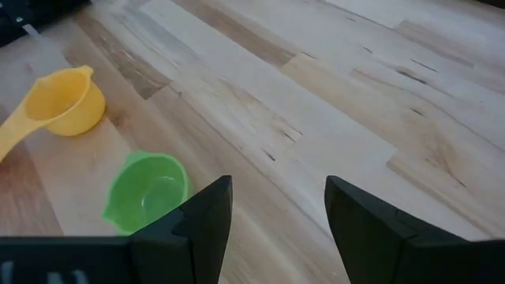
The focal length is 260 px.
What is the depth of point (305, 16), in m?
0.334
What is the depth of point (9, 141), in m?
0.242
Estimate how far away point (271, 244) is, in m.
0.199
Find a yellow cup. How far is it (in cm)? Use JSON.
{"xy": [64, 101], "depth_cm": 29.2}
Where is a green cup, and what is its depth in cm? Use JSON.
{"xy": [151, 188], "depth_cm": 22.8}
